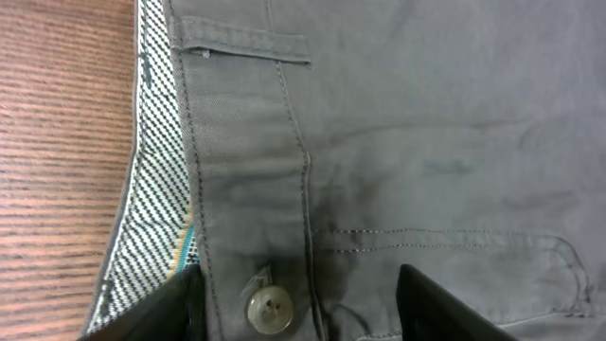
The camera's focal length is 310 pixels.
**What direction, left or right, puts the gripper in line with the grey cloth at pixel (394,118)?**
Right.

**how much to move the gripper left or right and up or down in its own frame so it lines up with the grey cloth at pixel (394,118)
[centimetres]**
Right: 4.3 centimetres, then up: 3.1 centimetres.

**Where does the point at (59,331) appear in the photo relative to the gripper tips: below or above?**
Below.

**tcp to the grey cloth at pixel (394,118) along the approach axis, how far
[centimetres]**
6.8 centimetres.

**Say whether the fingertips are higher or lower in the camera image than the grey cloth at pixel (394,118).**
Lower.

